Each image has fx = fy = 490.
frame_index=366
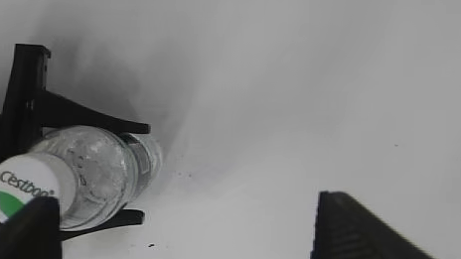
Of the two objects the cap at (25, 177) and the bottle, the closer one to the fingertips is the cap.
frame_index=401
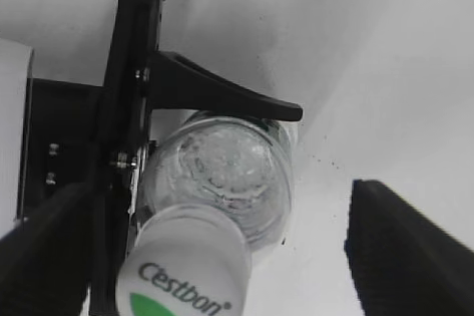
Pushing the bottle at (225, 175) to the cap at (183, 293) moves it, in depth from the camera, closer
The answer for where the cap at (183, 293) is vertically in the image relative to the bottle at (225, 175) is down.
